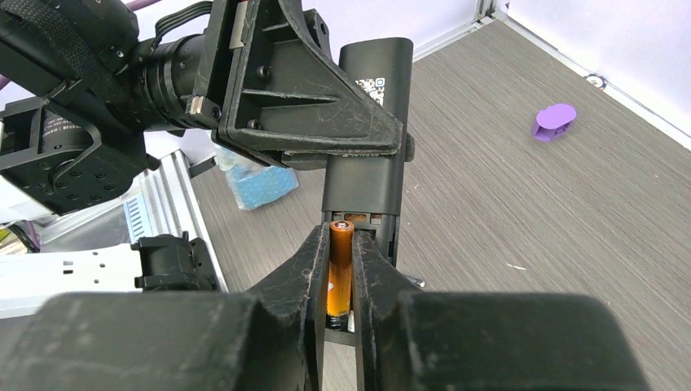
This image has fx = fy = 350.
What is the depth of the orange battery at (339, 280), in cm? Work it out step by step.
Actual size ≈ 4.1 cm
Endpoints: (338, 317), (342, 221)
Size in pixels = sqrt((342 - 338)^2 + (317 - 221)^2) = 96 px
Depth = focal length * actual size / size in pixels = 350 * 4.1 / 96 = 14.9 cm
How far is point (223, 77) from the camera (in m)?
0.18
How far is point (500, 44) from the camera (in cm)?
69.7
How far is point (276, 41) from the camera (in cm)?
18.9
